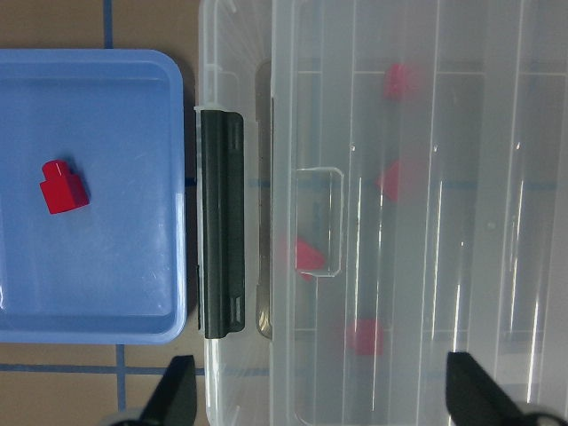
Input: Estimate the physical length of the red block seen at 62,188 from the picture.
Output: 0.057 m.
